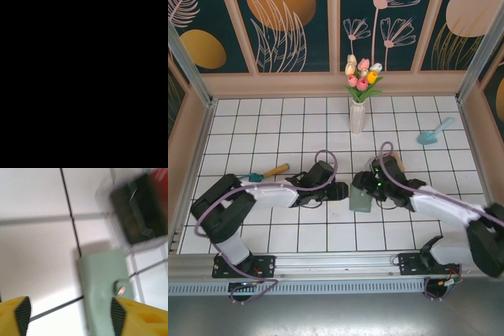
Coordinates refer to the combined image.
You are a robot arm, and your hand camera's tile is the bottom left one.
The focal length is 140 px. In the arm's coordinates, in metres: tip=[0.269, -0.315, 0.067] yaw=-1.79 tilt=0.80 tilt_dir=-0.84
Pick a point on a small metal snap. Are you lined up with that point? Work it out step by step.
Small metal snap: at (120, 290)
Spot straight below the gripper: (40, 293)
Offset right in the picture: about 0.100 m
Offset up in the picture: about -0.001 m
Picture right, in the arm's axes = (cos(yaw), sin(yaw)) = (cos(-1.79), sin(-1.79)) = (-0.217, -0.976)
Picture up, in the arm's axes = (-sin(yaw), cos(yaw)) = (0.976, -0.217)
Move = offset right * picture right + offset up * picture up = 0.100 * (-0.217, -0.976) + (-0.001) * (0.976, -0.217) = (-0.023, -0.097) m
Goal = tip + move = (0.269, -0.315) + (-0.023, -0.097) = (0.246, -0.412) m
Length of the move = sqrt((-0.023)^2 + (-0.097)^2) = 0.100 m
Lined up (within 0.02 m)? 0.100 >= 0.02, so no
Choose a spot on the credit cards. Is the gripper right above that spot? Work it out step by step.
Credit cards: at (164, 199)
Spot straight below the gripper: (40, 293)
Offset right in the picture: about 0.149 m
Offset up in the picture: about 0.119 m
Picture right, in the arm's axes = (cos(yaw), sin(yaw)) = (cos(-1.79), sin(-1.79)) = (-0.217, -0.976)
Picture up, in the arm's axes = (-sin(yaw), cos(yaw)) = (0.976, -0.217)
Move = offset right * picture right + offset up * picture up = 0.149 * (-0.217, -0.976) + 0.119 * (0.976, -0.217) = (0.084, -0.171) m
Goal = tip + move = (0.269, -0.315) + (0.084, -0.171) = (0.353, -0.486) m
Length of the move = sqrt(0.084^2 + (-0.171)^2) = 0.191 m
Lined up (within 0.02 m)? 0.191 >= 0.02, so no
